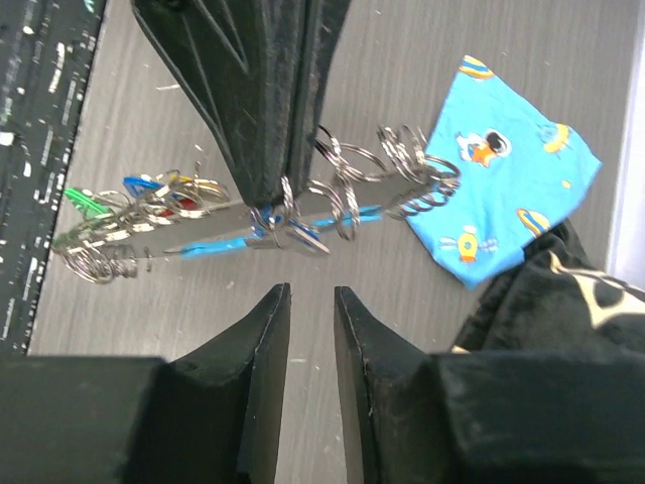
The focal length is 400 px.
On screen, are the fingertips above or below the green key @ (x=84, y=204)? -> below
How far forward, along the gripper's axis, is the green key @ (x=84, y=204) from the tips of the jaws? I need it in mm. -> approximately 26 mm
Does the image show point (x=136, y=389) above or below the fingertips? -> below
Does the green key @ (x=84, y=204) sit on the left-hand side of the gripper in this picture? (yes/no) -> yes
